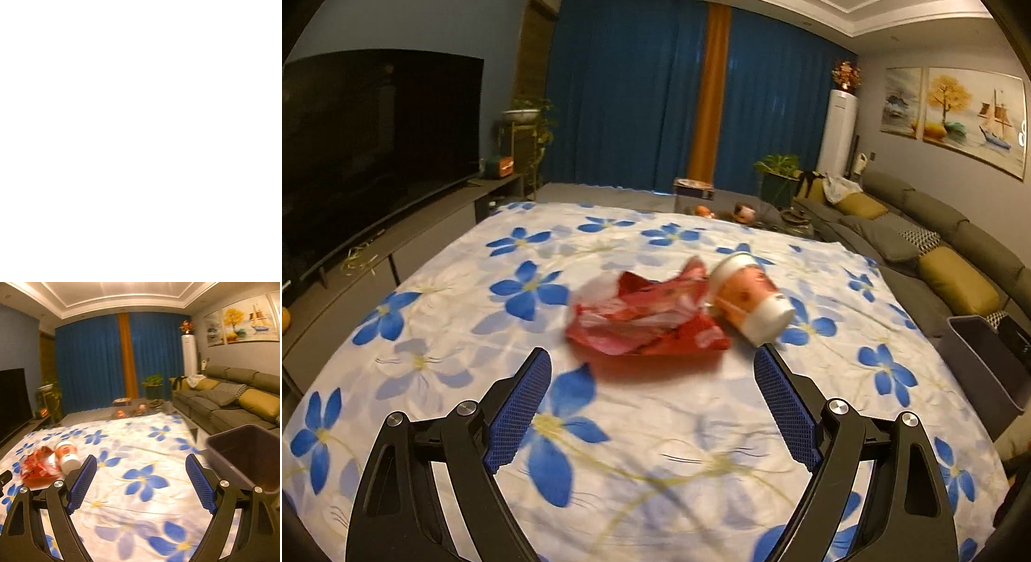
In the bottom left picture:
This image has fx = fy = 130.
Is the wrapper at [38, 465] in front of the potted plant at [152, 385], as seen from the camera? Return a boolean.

True

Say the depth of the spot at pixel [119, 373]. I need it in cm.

303.6 cm.

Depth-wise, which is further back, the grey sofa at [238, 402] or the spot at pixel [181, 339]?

The spot at pixel [181, 339].

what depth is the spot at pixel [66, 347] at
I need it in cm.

258.7 cm.

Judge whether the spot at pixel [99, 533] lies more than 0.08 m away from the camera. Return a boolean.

True

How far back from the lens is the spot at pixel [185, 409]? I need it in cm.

224.0 cm.

